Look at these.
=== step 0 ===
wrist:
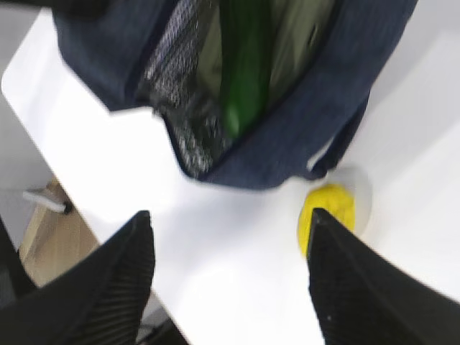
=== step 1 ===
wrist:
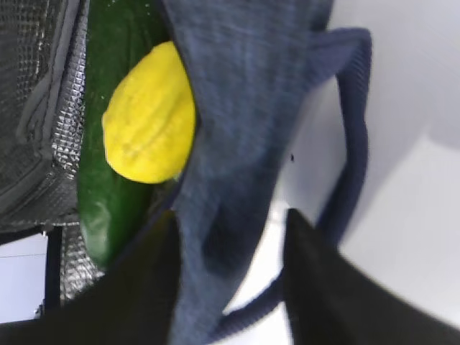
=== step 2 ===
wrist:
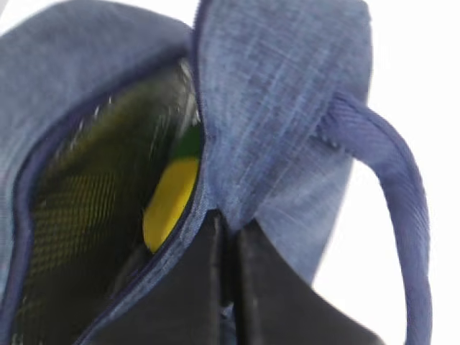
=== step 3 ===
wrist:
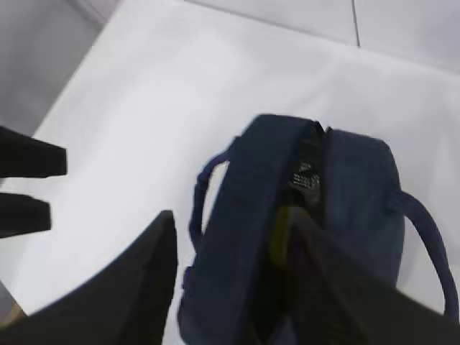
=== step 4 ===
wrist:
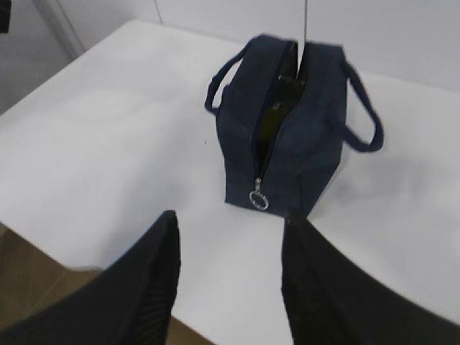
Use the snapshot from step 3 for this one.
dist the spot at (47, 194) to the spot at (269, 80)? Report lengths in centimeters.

45.9

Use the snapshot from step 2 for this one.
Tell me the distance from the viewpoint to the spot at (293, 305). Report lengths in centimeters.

6.8

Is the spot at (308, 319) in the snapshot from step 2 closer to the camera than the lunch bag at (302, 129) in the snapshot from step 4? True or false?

True

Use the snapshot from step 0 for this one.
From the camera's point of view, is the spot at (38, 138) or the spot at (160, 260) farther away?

spot at (38, 138)

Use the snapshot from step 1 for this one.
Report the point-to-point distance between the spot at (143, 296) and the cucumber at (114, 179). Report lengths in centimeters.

9.0

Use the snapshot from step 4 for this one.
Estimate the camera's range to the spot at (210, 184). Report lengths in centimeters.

58.8

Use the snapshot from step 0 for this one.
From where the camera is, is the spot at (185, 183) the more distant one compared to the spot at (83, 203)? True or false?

False

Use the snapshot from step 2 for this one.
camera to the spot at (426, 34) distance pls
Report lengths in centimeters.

31.1

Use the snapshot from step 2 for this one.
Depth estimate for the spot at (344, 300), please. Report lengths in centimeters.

30.7

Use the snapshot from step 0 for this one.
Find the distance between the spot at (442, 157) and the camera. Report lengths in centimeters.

28.5

